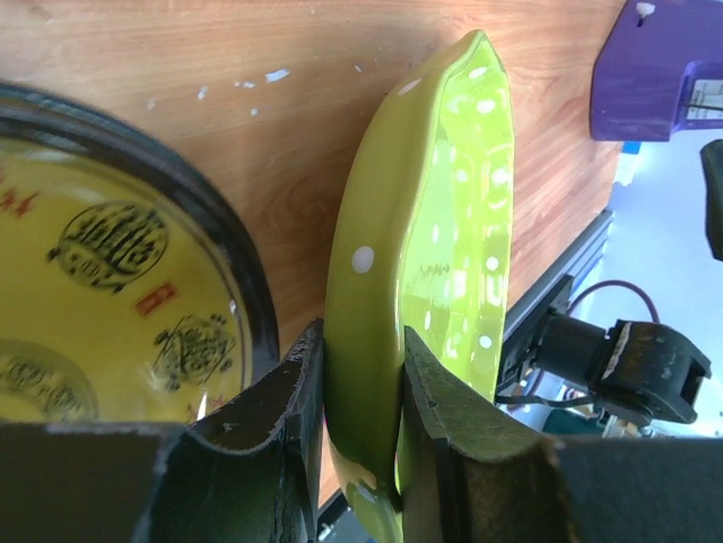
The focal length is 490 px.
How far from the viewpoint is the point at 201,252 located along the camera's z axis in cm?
12.0

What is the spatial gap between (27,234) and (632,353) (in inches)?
18.33

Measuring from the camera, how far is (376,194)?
4.58 inches

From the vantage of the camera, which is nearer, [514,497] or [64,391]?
[514,497]

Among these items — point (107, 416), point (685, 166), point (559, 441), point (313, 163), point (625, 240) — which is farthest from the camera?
point (625, 240)

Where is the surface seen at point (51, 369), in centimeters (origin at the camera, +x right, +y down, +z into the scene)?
(-6.8, 2.1, 10.7)

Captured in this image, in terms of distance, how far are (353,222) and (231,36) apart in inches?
2.35

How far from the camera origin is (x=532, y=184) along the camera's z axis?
36.5 centimetres

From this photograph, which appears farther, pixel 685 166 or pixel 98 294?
pixel 685 166

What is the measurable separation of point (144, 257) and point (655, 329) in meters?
0.46

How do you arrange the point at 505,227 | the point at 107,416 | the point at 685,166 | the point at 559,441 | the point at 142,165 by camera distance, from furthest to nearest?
the point at 685,166
the point at 505,227
the point at 107,416
the point at 142,165
the point at 559,441

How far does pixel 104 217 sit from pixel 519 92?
10.18 inches

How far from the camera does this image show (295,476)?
0.07 metres

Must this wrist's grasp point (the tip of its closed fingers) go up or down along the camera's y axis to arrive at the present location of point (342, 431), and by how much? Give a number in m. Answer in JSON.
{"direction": "down", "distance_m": 0.017}

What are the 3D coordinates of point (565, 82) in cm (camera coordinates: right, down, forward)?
(14.8, -13.7, 35.1)

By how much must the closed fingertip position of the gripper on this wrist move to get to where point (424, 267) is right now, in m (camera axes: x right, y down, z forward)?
(0.024, -0.020, 0.046)

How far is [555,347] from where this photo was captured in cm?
48.2

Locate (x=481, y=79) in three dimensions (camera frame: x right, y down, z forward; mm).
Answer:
(44, -70, 178)

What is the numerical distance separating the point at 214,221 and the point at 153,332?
3.4 cm

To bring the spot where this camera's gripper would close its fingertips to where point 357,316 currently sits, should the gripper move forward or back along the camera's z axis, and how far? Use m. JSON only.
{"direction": "back", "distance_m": 0.040}

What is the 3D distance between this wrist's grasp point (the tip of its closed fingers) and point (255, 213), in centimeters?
5.0

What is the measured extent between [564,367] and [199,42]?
1.501 ft

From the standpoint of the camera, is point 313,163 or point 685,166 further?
point 685,166

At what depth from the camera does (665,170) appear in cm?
65.7

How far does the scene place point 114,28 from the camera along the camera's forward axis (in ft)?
0.34

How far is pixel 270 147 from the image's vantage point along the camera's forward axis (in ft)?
0.49

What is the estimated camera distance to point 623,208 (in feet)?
2.33
